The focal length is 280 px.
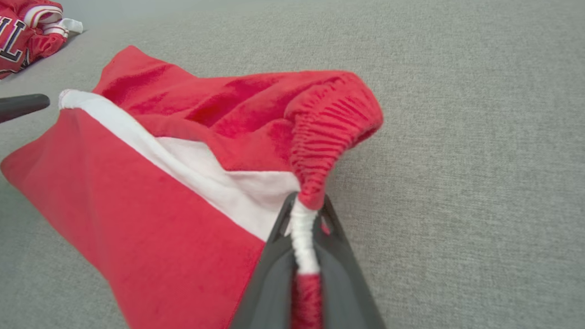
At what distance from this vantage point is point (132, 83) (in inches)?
9.69

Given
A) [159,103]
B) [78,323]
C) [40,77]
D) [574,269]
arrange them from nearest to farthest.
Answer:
[574,269]
[78,323]
[159,103]
[40,77]

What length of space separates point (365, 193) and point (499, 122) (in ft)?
0.312

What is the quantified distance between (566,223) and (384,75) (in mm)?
144

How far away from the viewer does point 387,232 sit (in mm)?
142

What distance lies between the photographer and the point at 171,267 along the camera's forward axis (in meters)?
0.126

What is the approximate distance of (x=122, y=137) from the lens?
16.1 centimetres

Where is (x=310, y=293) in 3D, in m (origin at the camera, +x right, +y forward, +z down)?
(0.005, 0.068, 0.033)

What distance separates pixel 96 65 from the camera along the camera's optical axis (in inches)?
13.77

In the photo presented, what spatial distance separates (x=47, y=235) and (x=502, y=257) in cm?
29.0

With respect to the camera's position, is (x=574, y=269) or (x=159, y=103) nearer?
(x=574, y=269)

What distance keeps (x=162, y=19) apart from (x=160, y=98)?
10.88 inches

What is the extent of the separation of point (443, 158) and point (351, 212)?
0.063 metres

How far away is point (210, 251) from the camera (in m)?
0.126

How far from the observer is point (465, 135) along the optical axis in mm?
166

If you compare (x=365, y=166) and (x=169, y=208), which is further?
(x=365, y=166)

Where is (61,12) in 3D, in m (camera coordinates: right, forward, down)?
(-0.403, 0.481, -0.266)

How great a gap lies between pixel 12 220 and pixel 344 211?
0.882 ft

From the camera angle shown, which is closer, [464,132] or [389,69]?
[464,132]

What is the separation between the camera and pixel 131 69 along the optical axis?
25.3 centimetres

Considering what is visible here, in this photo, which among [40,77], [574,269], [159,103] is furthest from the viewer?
[40,77]

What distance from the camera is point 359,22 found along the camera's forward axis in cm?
27.6

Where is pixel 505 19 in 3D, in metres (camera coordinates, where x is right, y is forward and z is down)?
(0.183, 0.235, -0.125)
